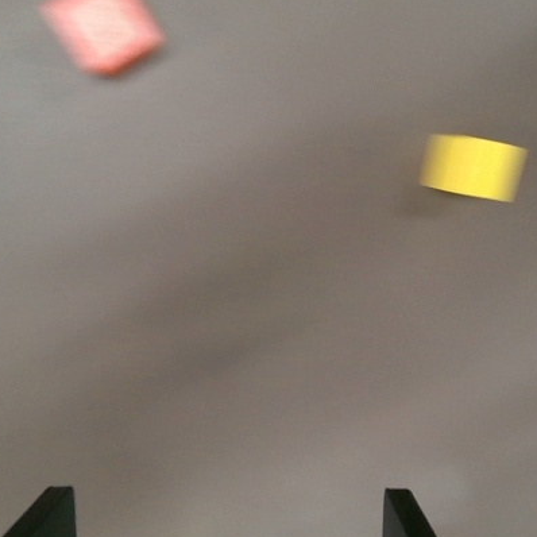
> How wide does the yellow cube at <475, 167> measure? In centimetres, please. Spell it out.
Five centimetres.
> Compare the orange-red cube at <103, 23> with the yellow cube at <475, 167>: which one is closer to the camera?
The orange-red cube.
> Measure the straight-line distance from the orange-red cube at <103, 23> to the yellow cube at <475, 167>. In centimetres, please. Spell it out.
Thirty-three centimetres.
